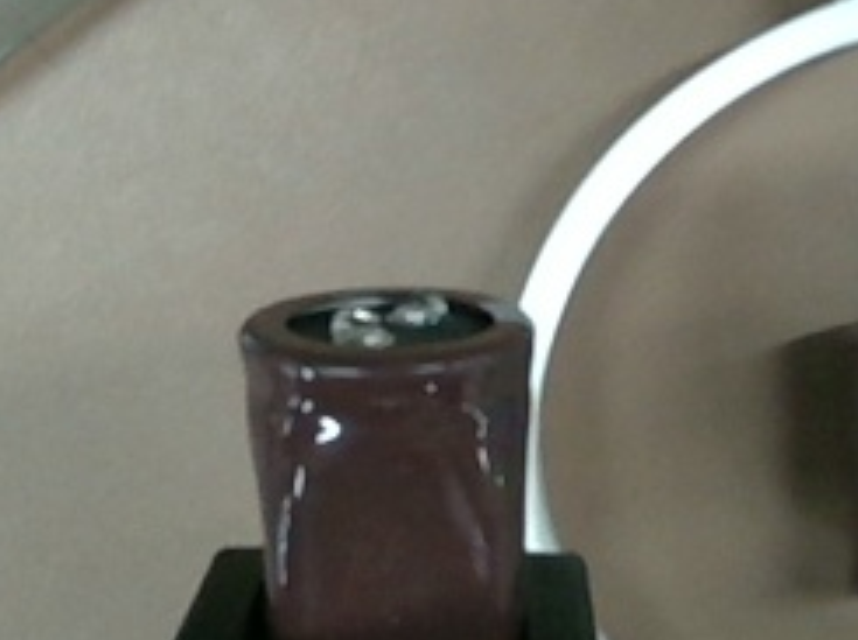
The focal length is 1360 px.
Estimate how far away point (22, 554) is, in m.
0.27
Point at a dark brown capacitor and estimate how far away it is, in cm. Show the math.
Pixel: (390, 589)
Edge pixels: (267, 617), (523, 617)
Size in pixels = 523 - 267 = 256 px
Physical size ≈ 2.5 cm
Distance = focal length × physical size / size in pixels = 1360 × 2.5 / 256 = 13.3 cm
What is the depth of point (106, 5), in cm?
25.9
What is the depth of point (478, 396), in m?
0.13
